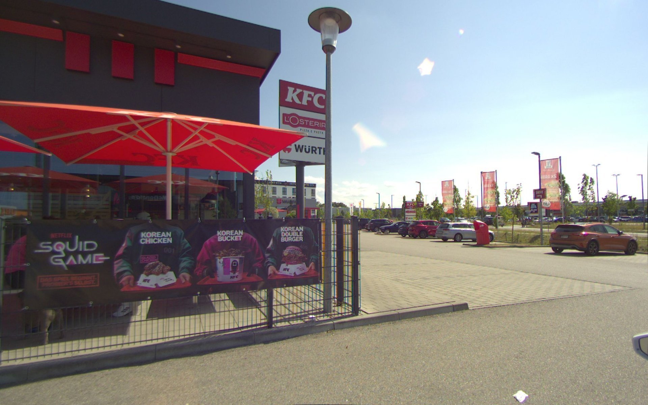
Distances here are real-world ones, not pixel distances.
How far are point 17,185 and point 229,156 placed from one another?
408 inches

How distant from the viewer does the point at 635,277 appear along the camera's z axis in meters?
8.02

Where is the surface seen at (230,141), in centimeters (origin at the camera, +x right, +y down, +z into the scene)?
(-194, -122, 672)

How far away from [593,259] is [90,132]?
15826 millimetres

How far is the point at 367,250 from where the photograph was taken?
14388 mm

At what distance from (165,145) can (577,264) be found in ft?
40.3

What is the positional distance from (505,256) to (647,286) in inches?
229

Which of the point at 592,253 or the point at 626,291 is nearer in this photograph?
the point at 626,291

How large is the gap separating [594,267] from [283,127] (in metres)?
10.4

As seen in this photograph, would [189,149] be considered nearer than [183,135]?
No

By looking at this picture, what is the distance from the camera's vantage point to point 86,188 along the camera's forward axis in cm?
1369

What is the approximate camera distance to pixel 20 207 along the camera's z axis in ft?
36.1

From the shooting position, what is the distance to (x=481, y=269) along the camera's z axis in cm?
924

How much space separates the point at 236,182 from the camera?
200 ft

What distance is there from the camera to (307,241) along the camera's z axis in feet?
13.6

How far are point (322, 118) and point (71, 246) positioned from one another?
3228 mm

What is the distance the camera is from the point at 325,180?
15.4ft

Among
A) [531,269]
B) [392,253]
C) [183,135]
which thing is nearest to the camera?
[183,135]

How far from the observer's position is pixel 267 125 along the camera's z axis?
207 inches

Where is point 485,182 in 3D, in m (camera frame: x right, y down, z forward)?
(16.61, -2.23, 34.61)

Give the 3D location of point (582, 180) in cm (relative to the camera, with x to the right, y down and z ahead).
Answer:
(1789, -167, 2322)

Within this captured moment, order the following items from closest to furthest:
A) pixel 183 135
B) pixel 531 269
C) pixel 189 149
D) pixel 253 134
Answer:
pixel 253 134 → pixel 183 135 → pixel 189 149 → pixel 531 269

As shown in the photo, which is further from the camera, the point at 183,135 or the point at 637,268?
the point at 637,268
